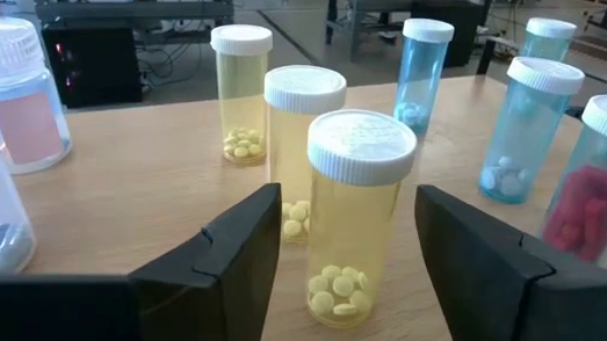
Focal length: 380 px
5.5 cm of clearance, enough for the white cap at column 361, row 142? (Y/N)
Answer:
Y
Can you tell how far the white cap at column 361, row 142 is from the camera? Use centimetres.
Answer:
8.9
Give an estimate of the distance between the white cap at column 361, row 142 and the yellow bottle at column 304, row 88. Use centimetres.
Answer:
3.4
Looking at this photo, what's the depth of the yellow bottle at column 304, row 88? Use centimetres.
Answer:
11.5
